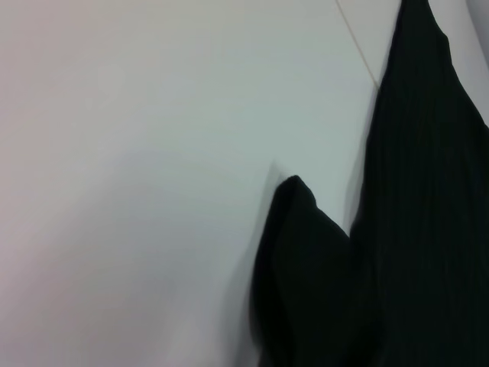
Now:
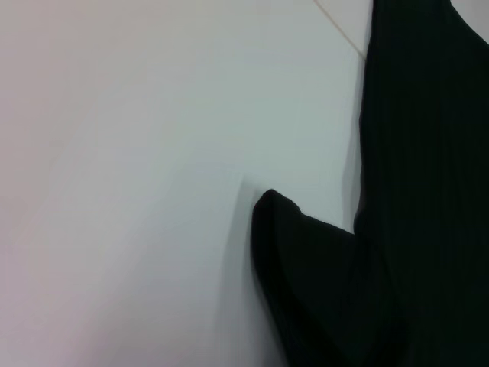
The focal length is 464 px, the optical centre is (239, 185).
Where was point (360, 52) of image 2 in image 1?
[375, 81]
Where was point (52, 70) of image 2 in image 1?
[141, 18]
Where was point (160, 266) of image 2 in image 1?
[199, 218]
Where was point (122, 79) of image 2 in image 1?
[193, 45]
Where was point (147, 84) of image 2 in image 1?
[211, 55]
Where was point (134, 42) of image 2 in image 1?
[207, 15]
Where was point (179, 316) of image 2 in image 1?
[207, 267]
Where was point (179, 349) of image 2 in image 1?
[203, 295]
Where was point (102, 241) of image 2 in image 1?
[158, 181]
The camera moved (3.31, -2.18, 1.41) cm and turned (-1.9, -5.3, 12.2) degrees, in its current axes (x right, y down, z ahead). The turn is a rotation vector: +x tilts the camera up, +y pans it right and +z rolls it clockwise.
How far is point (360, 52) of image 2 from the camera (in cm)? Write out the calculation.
In image 1: (375, 81)
Lens distortion: small
With the camera's turn undone = (375, 81) rotated by (1.9, 5.3, -12.2) degrees = (396, 29)
Shift in x = 396 - 360 = 36 px
Pixels from centre = 396 - 239 = 157 px
Depth = (focal length * move right - pixels from centre * move ahead) / shift = (464 * 3.31 - 157 * 1.41) / 36 = (1535.84 - 221.37) / 36 = 1314.47 / 36 = 36.5 cm
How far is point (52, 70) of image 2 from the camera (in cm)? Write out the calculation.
In image 1: (141, 18)
Lens distortion: small
With the camera's turn undone = (141, 18) rotated by (1.9, 5.3, -12.2) degrees = (150, 24)
Shift in x = 150 - 52 = 98 px
Pixels from centre = 150 - 239 = -89 px
Depth = (focal length * move right - pixels from centre * move ahead) / shift = (464 * 3.31 - (-89) * 1.41) / 98 = (1535.84 - (-125.49)) / 98 = 1661.33 / 98 = 17.0 cm
